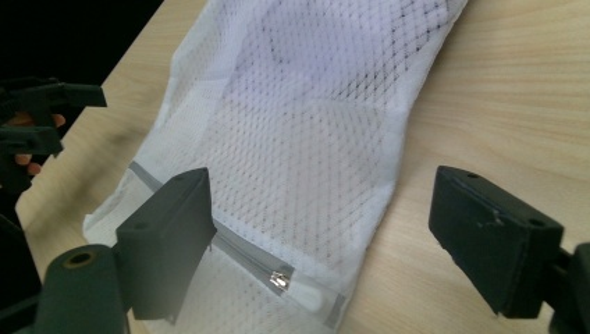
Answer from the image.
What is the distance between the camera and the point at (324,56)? The camera is 214 mm from the point at (324,56).
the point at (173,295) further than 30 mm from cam yes
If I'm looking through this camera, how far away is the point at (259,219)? 206 mm from the camera.
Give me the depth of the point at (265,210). 207 mm.
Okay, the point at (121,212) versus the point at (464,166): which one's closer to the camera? The closer one is the point at (464,166).
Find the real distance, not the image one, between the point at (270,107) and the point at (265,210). Approximately 85 mm.
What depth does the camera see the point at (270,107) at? The depth is 243 mm.
